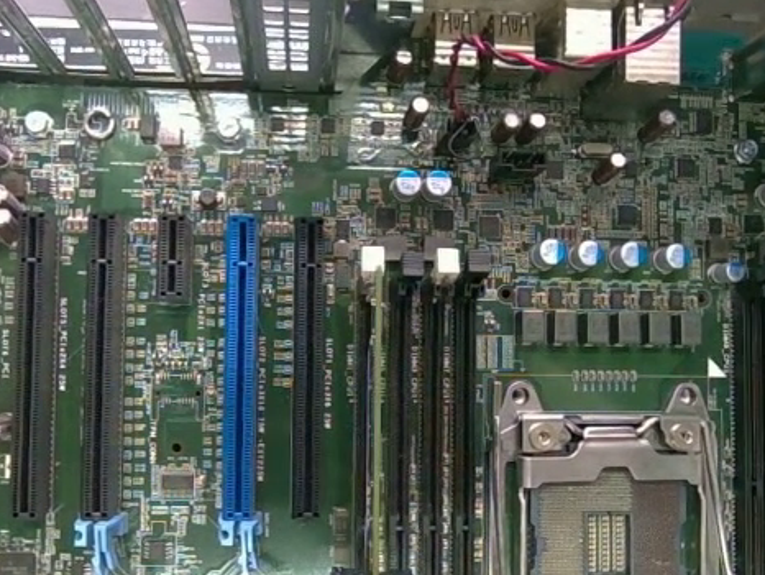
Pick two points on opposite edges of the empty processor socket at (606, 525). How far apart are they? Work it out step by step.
Actual size ≈ 7.2 cm
Edges: (492, 523), (711, 528)
Size in pixels = √((711 - 492)² + (528 - 523)²) = 219 px
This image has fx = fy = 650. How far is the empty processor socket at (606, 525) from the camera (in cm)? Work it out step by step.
Distance from the camera = focal length × actual size / size in pixels = 650 × 7.2 / 219 = 21.4 cm
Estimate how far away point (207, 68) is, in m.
0.194
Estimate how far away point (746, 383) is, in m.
0.211
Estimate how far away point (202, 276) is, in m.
0.202
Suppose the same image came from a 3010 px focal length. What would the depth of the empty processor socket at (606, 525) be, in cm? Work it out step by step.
Distance from the camera = focal length × actual size / size in pixels = 3010 × 7.2 / 219 = 99.0 cm
